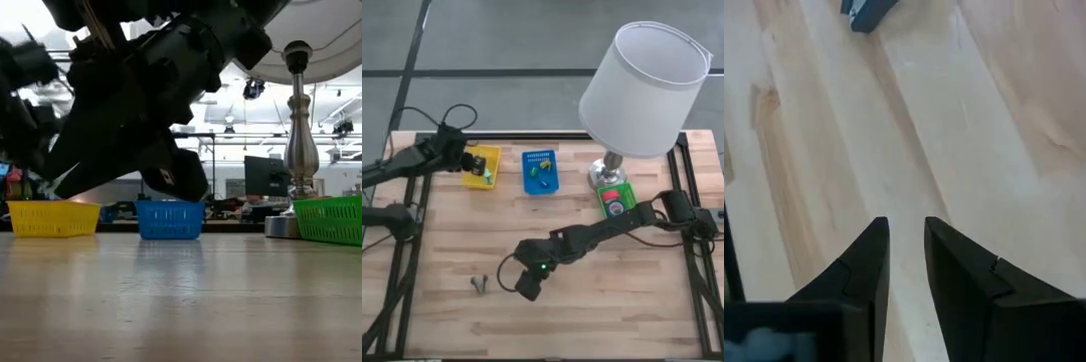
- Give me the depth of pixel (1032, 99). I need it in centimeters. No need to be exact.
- 14 cm.
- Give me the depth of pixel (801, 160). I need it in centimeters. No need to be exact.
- 21 cm.
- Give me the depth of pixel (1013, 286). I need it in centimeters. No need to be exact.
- 6 cm.
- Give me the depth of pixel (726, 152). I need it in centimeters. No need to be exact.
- 27 cm.
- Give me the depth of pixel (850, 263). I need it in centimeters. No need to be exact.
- 7 cm.
